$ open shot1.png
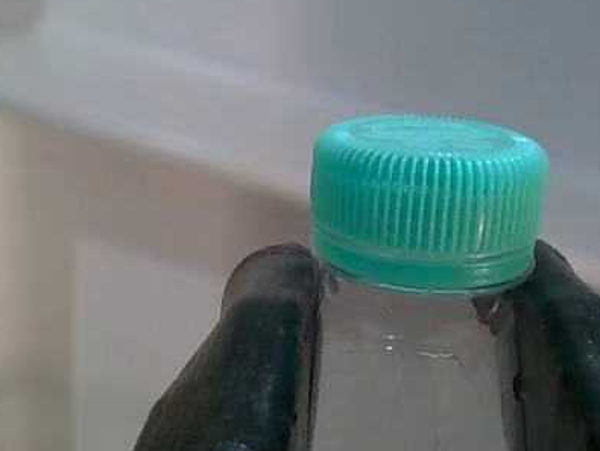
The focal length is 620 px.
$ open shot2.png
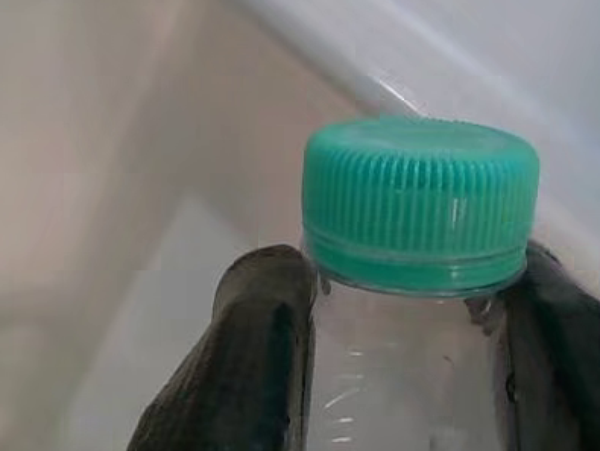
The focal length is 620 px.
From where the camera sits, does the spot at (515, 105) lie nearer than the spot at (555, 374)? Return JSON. {"answer": false}
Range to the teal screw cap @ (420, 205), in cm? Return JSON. {"answer_cm": 7.0}
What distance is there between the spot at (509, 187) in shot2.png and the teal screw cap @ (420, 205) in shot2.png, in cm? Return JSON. {"answer_cm": 1.2}
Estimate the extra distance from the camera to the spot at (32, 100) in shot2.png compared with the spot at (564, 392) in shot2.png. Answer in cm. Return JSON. {"answer_cm": 18.8}
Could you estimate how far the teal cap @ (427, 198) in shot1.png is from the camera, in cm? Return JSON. {"answer_cm": 7.2}
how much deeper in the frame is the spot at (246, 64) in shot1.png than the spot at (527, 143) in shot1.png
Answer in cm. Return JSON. {"answer_cm": 16.0}
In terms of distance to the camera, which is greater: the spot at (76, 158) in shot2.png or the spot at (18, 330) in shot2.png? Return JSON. {"answer": "spot at (18, 330) in shot2.png"}
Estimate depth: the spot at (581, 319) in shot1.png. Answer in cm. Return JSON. {"answer_cm": 6.8}
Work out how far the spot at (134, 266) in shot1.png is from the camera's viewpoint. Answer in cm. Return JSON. {"answer_cm": 31.5}
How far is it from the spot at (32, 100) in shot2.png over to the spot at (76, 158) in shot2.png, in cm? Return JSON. {"answer_cm": 3.5}
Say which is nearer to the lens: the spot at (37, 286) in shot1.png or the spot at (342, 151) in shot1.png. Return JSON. {"answer": "spot at (342, 151) in shot1.png"}
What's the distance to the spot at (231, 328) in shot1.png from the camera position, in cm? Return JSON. {"answer_cm": 7.1}
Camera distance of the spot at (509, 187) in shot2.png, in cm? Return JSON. {"answer_cm": 7.2}
